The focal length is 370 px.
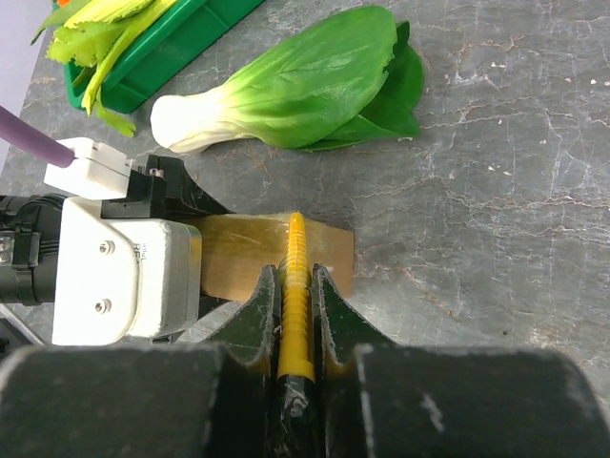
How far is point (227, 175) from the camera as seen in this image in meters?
0.361

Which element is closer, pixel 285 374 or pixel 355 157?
pixel 285 374

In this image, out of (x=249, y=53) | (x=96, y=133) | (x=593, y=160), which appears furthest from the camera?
(x=96, y=133)

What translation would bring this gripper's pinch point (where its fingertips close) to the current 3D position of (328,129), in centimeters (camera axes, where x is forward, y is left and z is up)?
(10.2, -1.9, 8.6)

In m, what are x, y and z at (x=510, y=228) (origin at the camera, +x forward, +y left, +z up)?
(0.243, -0.136, 0.001)

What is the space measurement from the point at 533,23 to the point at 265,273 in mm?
259

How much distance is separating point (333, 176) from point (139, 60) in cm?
22.9

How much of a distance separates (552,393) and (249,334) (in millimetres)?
62

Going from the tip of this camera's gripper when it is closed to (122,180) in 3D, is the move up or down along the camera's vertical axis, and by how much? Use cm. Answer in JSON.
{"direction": "up", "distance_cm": 3.4}

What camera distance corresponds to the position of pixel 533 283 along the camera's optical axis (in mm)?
234

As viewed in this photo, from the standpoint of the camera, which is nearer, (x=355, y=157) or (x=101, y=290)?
(x=101, y=290)

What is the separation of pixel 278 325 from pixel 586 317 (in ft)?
0.704

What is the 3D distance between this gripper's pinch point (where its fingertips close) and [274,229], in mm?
72

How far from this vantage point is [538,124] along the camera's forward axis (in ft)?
0.797

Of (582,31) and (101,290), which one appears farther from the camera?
(582,31)

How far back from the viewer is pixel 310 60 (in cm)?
25.1

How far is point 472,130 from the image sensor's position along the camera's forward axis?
262 mm

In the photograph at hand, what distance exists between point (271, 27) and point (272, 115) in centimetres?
13.9

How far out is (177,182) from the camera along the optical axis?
0.195 m

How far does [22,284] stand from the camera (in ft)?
0.595

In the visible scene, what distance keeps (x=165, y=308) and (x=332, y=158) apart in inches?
8.45

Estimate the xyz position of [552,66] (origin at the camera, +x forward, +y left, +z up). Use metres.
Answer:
(0.243, -0.165, 0.108)

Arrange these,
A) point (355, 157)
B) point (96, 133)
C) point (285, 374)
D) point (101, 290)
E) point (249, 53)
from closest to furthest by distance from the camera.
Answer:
1. point (285, 374)
2. point (101, 290)
3. point (355, 157)
4. point (249, 53)
5. point (96, 133)

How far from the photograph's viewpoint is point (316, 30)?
25.7 centimetres

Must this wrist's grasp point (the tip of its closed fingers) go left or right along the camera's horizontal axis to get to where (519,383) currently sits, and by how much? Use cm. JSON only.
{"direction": "right", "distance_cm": 2.1}

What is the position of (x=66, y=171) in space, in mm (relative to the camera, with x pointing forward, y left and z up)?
(113, 73, 18)

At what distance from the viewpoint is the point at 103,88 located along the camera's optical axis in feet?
1.222
